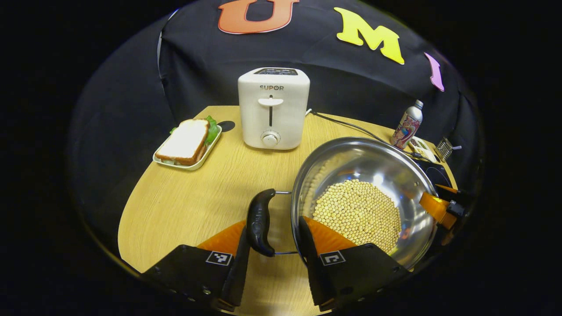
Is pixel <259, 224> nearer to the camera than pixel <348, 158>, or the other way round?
pixel <259, 224>
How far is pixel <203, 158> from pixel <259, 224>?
approx. 168 mm
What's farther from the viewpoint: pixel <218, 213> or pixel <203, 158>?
pixel <203, 158>
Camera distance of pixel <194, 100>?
approx. 431 mm
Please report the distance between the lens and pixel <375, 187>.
approx. 207 mm
